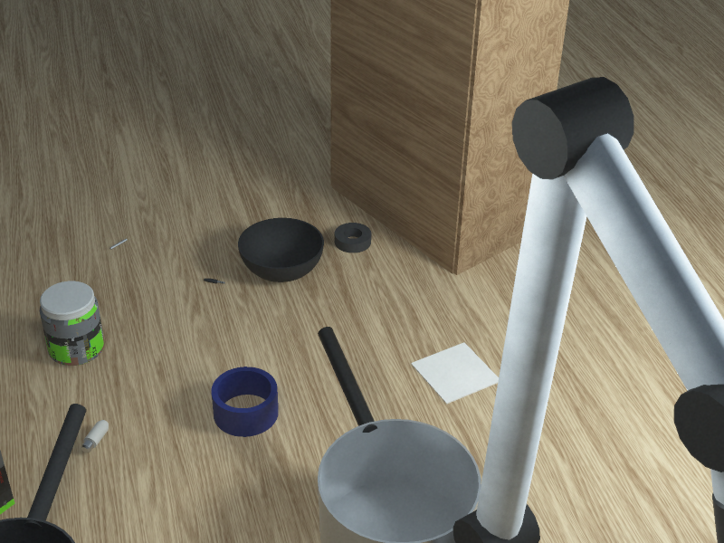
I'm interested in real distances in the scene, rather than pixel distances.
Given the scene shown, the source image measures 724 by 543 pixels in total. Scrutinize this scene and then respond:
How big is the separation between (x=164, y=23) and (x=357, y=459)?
1500 mm

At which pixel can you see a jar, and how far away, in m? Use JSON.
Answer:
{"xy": [71, 323], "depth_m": 1.587}

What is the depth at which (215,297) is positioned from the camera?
5.829 feet

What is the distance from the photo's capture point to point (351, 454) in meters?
1.413

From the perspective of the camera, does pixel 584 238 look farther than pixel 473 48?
Yes

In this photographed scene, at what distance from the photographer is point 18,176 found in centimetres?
205.0

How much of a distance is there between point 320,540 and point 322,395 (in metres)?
0.267

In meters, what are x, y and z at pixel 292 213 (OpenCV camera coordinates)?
(-0.126, -0.106, 1.970)

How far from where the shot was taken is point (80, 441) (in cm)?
152.1

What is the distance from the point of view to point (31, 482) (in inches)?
57.50

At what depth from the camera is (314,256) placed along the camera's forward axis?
1.833m

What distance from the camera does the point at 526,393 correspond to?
3.437 ft

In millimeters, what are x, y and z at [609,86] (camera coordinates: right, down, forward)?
(199, -149, 875)

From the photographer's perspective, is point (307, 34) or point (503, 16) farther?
point (307, 34)

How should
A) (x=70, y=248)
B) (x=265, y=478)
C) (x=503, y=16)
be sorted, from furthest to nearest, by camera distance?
(x=70, y=248)
(x=503, y=16)
(x=265, y=478)

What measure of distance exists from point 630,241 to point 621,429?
77.2 cm

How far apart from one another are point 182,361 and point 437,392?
39.0 centimetres

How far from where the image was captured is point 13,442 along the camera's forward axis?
59.76 inches
